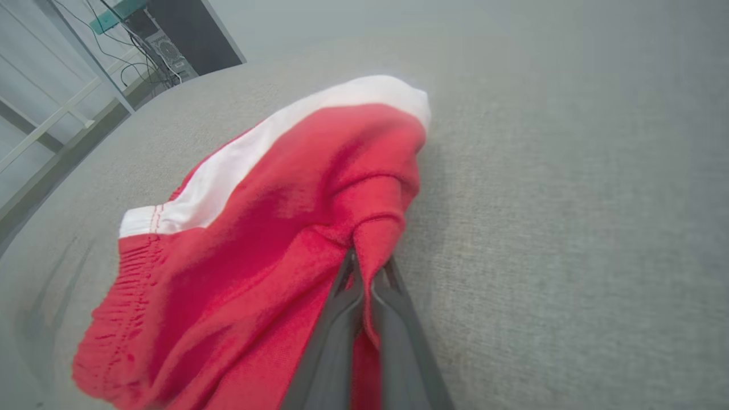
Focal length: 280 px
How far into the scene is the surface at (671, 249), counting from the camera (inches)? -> The camera is 4.0in from the surface at (671, 249).
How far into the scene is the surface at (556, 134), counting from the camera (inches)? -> The camera is 5.8in from the surface at (556, 134).
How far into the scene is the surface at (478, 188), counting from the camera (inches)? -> The camera is 5.8in from the surface at (478, 188).
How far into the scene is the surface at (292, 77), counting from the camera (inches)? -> The camera is 12.2in from the surface at (292, 77).
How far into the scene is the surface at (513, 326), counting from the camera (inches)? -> The camera is 4.3in from the surface at (513, 326).
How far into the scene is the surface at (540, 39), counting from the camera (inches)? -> The camera is 7.9in from the surface at (540, 39).
